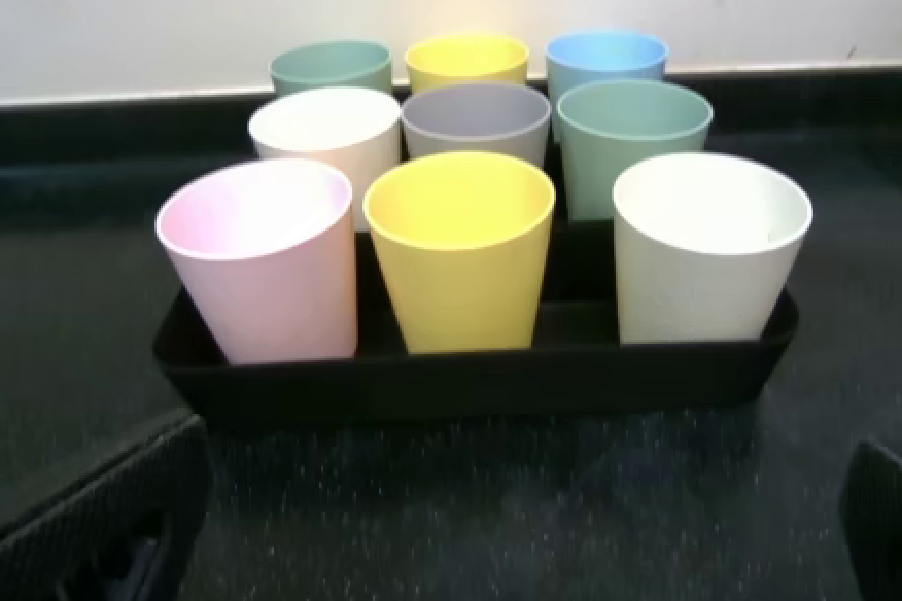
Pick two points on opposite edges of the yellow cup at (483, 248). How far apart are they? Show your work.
True span ≈ 6.7 cm
Edges: (378, 255), (546, 245)
Span in pixels = √((546 − 378)² + (255 − 245)²) = 168 px
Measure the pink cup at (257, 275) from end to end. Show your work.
True span ≈ 8.7 cm
Edges: (250, 163), (264, 360)
Span in pixels = √((264 − 250)² + (360 − 163)²) = 197 px
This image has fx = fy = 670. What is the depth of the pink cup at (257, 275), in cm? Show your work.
Distance from the camera = focal length × true span ÷ span in pixels = 670 × 8.7 ÷ 197 = 29.6 cm
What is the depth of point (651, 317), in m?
0.28
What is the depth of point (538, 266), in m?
0.28
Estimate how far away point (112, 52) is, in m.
0.49
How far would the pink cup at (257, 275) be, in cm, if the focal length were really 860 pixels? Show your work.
Distance from the camera = focal length × true span ÷ span in pixels = 860 × 8.7 ÷ 197 = 38.0 cm
